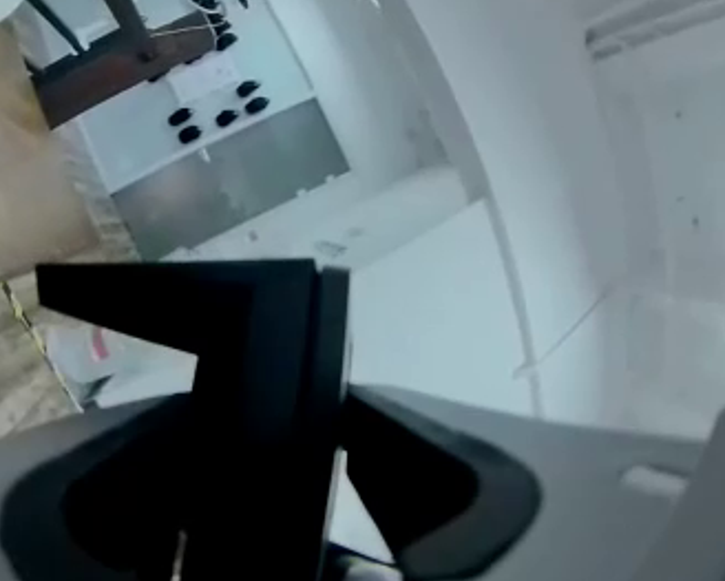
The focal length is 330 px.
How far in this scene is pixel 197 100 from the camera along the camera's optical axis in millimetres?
3004

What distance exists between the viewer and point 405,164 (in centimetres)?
420.3

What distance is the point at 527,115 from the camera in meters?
1.90

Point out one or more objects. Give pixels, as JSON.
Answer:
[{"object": "telephone", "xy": [255, 418]}]

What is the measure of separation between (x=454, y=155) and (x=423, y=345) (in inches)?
45.33

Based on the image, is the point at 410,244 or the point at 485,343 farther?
the point at 485,343

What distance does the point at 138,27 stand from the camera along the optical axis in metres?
0.83

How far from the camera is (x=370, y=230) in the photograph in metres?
2.46

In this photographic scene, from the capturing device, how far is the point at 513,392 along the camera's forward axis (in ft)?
8.16

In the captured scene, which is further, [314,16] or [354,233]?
[314,16]

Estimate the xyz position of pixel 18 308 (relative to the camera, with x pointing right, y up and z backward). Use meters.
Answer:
(-1.549, -0.161, -1.029)

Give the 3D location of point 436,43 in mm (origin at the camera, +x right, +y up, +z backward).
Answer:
(485, 1307, -1577)

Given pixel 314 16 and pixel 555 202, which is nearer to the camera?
pixel 555 202

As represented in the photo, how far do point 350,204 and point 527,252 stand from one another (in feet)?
7.96

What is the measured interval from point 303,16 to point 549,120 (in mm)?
3065

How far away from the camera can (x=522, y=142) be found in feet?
6.30

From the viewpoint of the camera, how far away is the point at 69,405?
3.974 ft

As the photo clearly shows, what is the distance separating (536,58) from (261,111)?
282.9 cm
